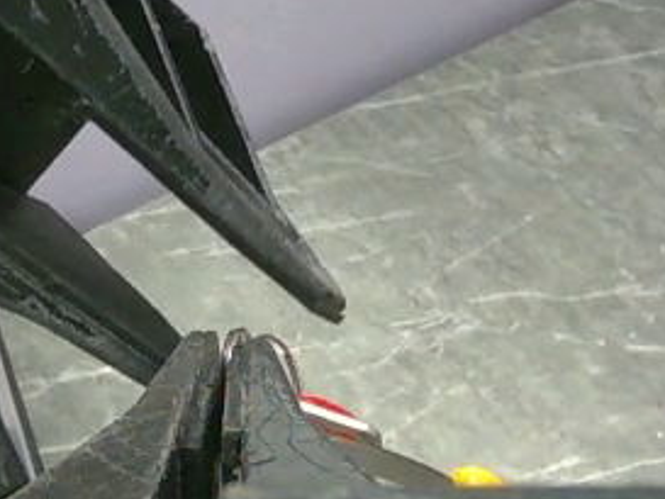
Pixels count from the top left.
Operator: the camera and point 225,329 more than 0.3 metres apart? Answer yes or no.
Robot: yes
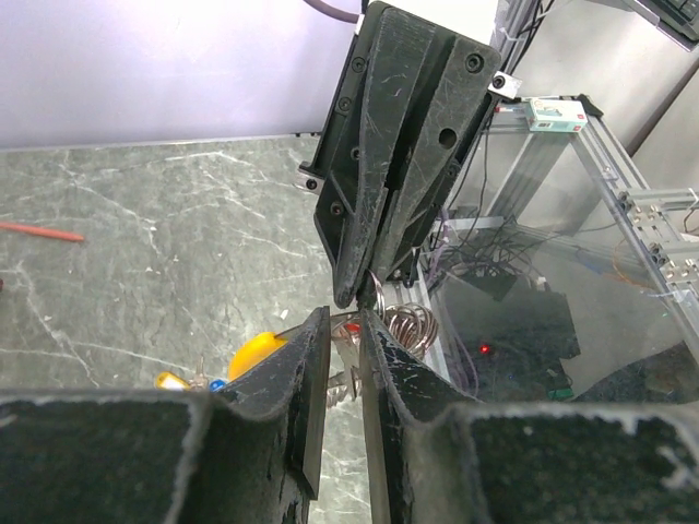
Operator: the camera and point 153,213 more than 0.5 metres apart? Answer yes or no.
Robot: yes
